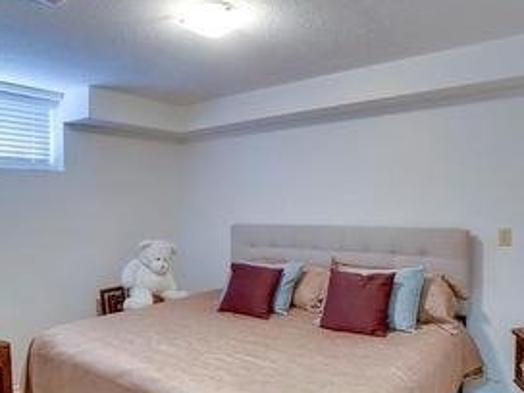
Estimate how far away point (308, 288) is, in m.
3.295
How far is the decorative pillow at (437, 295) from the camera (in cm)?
280.9
